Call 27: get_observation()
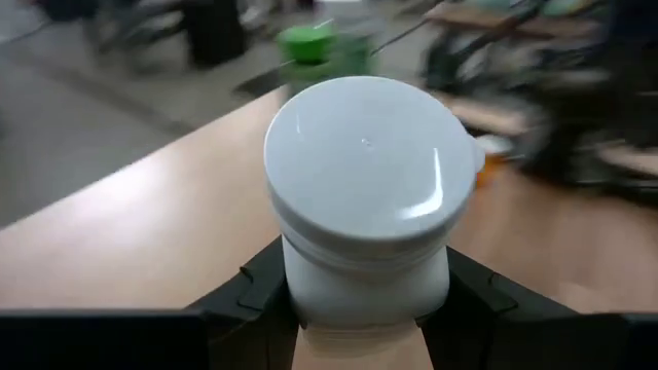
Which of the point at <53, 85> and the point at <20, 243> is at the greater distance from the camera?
I think the point at <53, 85>.
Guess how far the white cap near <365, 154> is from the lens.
About 0.063 m.
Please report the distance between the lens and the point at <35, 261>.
I'd say 0.235 m.
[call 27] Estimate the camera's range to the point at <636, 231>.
The camera is 0.446 m from the point at <636, 231>.
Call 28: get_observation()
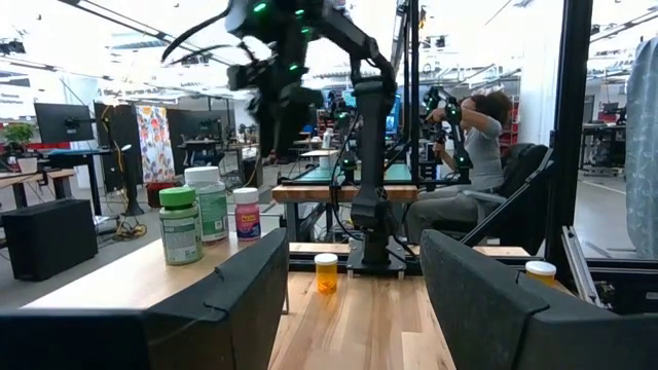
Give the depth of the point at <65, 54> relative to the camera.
4.537 m or so.
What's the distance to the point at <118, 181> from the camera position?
The depth is 4.003 m.
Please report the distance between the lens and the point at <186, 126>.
That's 5.328 m.
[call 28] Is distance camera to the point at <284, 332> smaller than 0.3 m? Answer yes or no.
No
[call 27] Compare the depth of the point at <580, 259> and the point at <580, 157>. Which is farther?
The point at <580, 157> sits farther back.
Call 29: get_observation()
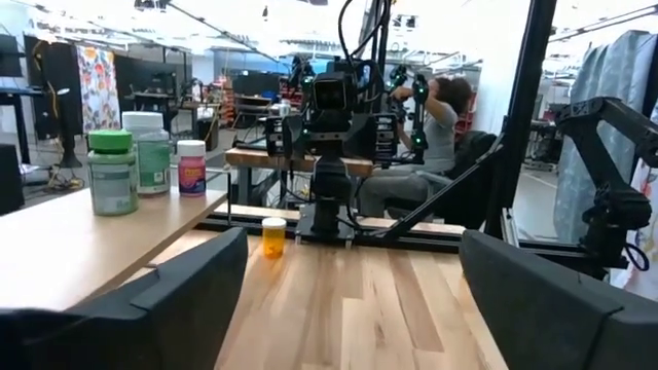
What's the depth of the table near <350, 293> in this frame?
0.556 m from the camera.
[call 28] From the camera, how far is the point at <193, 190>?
Looks like 0.450 m.
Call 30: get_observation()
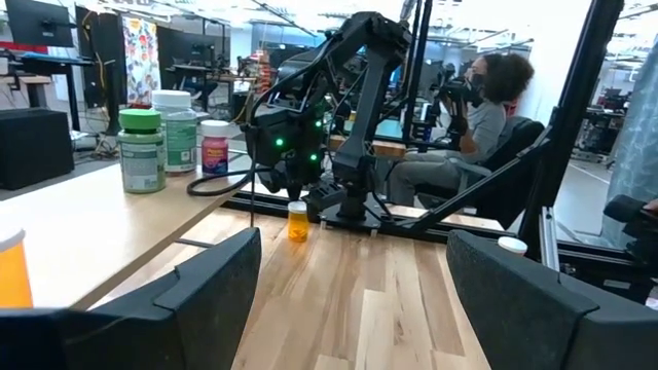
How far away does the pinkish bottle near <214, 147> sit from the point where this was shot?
Maybe 0.482 m.
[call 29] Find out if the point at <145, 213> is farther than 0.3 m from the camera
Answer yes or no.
Yes
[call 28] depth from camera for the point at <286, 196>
That's 1.800 m.
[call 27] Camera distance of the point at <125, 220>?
0.259 m or so.
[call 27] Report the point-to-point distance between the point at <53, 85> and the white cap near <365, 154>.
Close to 3.823 m.
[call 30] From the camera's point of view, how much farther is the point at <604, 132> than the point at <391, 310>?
Roughly 4.005 m.
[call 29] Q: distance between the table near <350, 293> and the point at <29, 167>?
About 4.103 m, straight-line.
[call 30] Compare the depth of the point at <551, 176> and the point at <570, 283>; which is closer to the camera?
The point at <570, 283> is closer.
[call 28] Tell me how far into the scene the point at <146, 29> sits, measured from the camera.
It's 4.805 m away.
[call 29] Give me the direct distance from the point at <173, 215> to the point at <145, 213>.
Around 0.035 m, point to point.
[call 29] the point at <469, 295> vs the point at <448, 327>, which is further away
The point at <469, 295>, by depth.
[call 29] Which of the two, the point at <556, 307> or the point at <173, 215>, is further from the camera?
The point at <173, 215> sits farther back.
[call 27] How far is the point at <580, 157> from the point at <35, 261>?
approx 0.659 m
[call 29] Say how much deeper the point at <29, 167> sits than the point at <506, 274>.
The point at <29, 167> sits 3.200 m further back.
